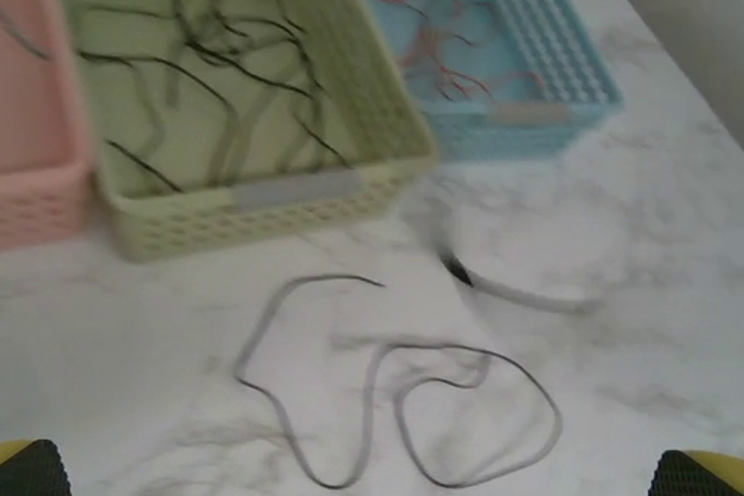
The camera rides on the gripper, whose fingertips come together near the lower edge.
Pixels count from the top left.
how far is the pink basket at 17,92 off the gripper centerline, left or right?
left 24.1 cm

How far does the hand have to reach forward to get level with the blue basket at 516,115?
38.4 cm

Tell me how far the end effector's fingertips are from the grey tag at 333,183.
27.8 cm

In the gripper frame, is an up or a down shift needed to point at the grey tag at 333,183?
down

